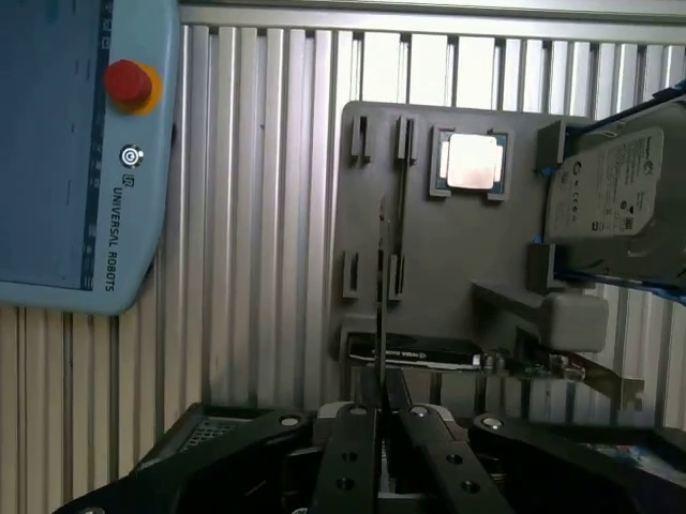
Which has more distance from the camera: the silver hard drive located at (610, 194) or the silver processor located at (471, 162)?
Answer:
the silver processor
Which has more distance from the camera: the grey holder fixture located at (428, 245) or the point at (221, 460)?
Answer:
the grey holder fixture located at (428, 245)
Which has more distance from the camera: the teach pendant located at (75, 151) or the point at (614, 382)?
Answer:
the teach pendant located at (75, 151)
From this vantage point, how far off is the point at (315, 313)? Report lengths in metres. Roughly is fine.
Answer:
0.36 m
